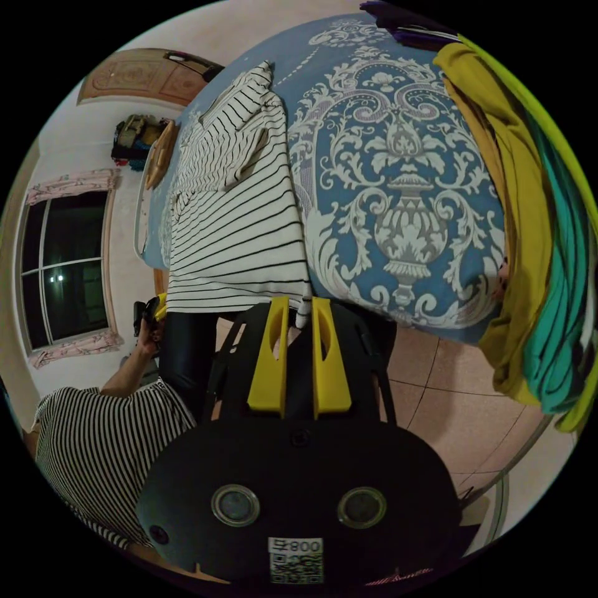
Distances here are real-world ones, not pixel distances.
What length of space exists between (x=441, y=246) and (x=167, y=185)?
1534 millimetres

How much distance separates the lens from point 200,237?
1.722ft

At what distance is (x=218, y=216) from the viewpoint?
0.46m

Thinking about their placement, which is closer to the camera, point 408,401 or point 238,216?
point 238,216

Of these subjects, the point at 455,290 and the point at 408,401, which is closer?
the point at 455,290

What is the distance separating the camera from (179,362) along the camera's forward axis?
0.54 m

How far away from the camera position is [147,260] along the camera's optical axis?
1243 mm

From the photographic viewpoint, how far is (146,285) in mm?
3380

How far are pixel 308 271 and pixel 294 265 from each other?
0.093ft

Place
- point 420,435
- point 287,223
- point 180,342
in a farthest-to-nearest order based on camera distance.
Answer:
point 420,435, point 180,342, point 287,223

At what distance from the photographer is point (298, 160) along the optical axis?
0.29 meters

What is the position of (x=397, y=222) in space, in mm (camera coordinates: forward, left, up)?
(216, -141, 122)

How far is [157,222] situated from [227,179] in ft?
3.74

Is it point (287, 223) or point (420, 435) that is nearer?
point (287, 223)

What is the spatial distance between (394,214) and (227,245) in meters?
0.41

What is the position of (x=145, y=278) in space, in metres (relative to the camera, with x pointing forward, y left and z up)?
(3.349, 3.916, 0.702)

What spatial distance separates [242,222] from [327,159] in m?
0.25

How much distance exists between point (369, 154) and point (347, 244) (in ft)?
0.55

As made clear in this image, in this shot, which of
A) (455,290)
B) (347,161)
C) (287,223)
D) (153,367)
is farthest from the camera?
(153,367)

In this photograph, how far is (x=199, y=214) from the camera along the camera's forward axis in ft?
1.74

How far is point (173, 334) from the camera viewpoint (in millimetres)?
586

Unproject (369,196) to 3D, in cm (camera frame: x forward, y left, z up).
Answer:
(23.3, -10.8, 17.2)

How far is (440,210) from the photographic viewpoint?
0.18 metres
